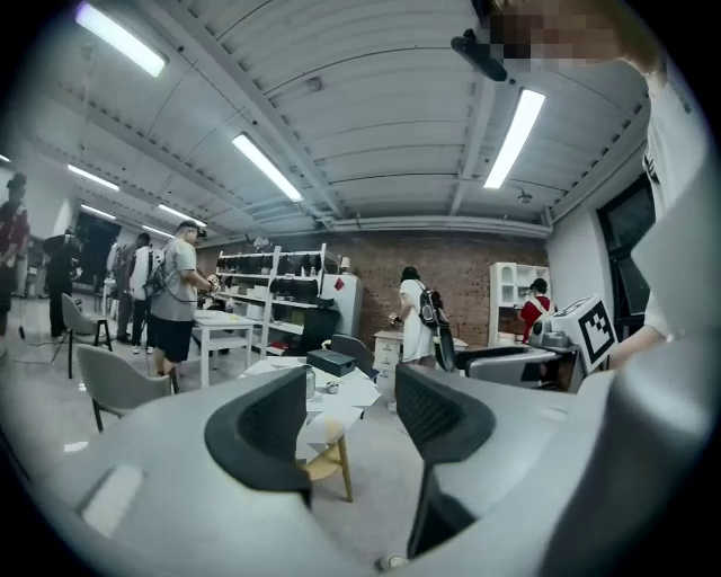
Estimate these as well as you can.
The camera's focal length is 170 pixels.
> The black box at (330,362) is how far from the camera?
82.1 cm
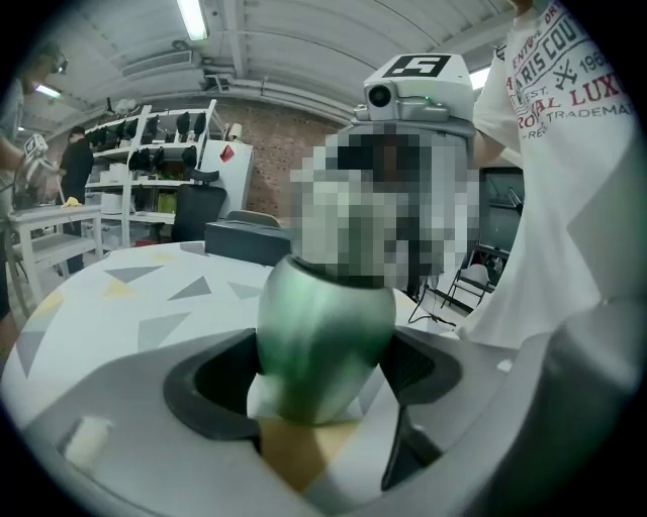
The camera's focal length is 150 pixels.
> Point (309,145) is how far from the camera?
208.4 cm
